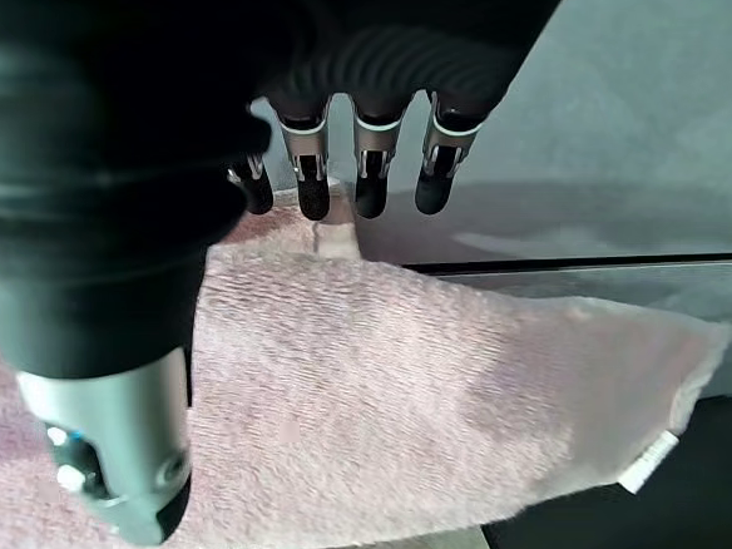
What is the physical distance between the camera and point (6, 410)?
0.530 feet

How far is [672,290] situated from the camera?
40.5 centimetres

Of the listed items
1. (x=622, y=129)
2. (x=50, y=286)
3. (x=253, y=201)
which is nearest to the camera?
(x=50, y=286)

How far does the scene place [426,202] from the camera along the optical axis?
180 millimetres

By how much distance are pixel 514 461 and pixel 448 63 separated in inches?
7.96

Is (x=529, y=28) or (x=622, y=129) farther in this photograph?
(x=622, y=129)

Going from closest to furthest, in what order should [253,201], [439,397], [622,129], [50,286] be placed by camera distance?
[50,286] < [253,201] < [439,397] < [622,129]

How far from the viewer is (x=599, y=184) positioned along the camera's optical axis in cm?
30.3

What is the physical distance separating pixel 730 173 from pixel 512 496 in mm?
297

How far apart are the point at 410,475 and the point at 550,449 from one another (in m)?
0.078

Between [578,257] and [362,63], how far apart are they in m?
0.328

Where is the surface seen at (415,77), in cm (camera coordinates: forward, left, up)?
(8.0, -0.9, 3.8)

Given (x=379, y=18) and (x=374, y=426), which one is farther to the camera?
(x=374, y=426)

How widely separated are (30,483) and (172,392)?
0.541 feet

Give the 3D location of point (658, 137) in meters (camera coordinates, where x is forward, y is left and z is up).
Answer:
(0.286, -0.195, 0.091)

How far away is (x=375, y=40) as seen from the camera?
0.227ft

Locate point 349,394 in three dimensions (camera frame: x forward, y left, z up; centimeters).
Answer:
(18.6, 0.8, -5.7)

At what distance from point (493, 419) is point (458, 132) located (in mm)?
144

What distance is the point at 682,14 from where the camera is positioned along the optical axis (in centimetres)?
23.5

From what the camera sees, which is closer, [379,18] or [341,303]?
[379,18]

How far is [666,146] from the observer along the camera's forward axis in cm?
29.2

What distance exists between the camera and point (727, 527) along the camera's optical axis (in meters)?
0.344

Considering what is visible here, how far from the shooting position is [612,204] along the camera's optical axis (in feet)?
1.044
